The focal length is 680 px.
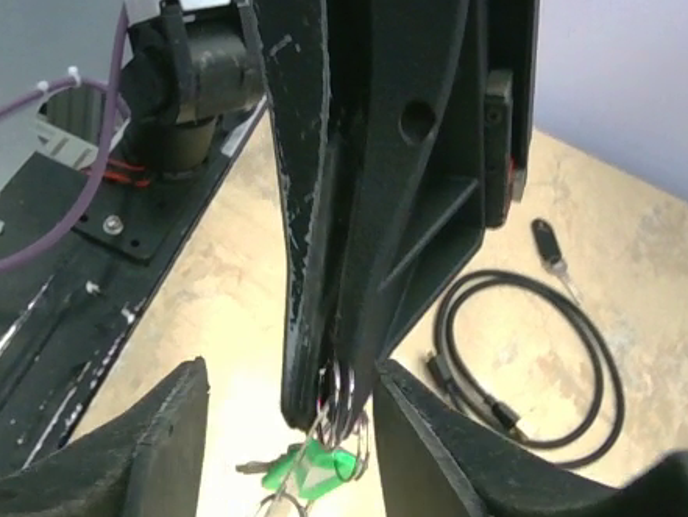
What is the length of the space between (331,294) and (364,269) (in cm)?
1.2

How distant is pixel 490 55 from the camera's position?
18.0cm

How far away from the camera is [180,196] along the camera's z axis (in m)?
0.508

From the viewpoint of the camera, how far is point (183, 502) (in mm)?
105

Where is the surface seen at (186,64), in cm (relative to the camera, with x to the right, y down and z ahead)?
(-9.6, -11.8, 40.3)

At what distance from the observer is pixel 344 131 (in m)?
0.163

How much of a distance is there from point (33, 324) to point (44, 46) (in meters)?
0.259

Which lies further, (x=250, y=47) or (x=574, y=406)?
(x=574, y=406)

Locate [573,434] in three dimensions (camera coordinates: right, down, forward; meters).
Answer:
(0.168, 0.130, 0.516)

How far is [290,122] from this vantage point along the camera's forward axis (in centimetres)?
16.3

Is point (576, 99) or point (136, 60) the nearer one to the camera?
point (136, 60)

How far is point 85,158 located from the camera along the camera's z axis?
0.498 meters

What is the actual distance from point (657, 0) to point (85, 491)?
682mm

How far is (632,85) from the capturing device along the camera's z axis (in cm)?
68.7

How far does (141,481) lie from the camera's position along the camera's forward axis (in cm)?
7.9

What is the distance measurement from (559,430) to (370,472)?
159 mm

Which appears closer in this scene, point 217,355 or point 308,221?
point 308,221

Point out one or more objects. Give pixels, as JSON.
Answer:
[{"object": "black coiled cable", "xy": [531, 350]}, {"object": "green key", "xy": [312, 464]}]
